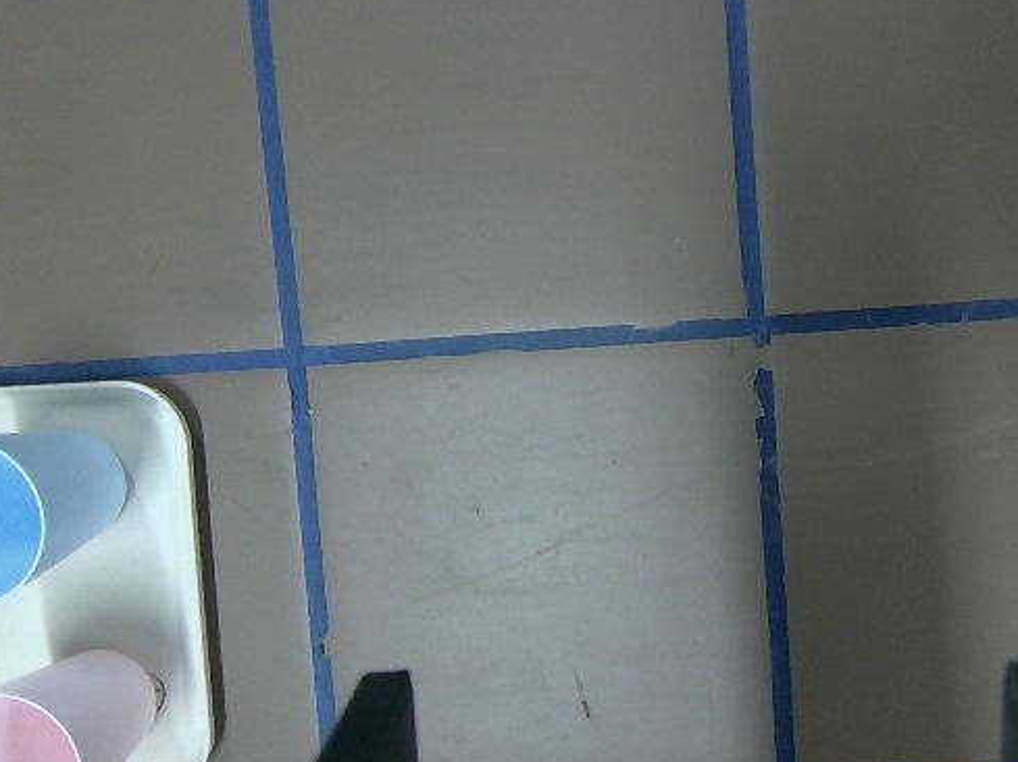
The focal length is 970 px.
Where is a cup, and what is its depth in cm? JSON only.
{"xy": [36, 492], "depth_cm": 43.0}
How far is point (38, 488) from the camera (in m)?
0.432
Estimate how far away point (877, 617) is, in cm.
49.7
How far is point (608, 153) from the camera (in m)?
0.487
